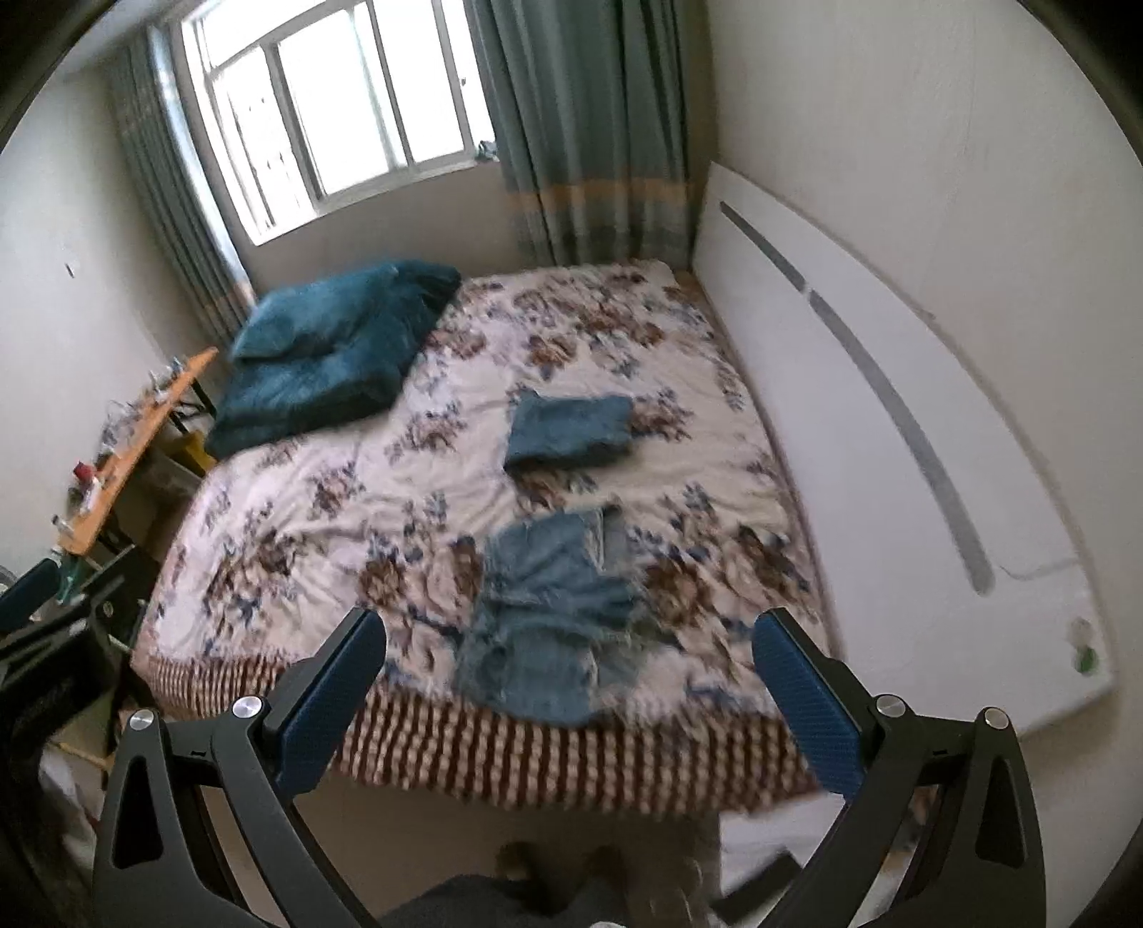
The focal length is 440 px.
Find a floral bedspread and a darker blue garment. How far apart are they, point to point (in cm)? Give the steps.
Floral bedspread: at (383, 513), depth ≈ 102.4 cm
Darker blue garment: at (553, 433), depth ≈ 103.9 cm
Gap across the image ≈ 46.4 cm
Depth gap = 103.9 - 102.4 = 1.5 cm
Total distance = √(gap across the image² + depth gap²) = √(46.4² + 1.5²) = 46.4 cm
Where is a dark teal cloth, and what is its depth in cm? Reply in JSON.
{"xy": [323, 355], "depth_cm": 132.2}
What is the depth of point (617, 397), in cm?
110.1
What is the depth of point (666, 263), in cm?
176.8
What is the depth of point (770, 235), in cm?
100.1
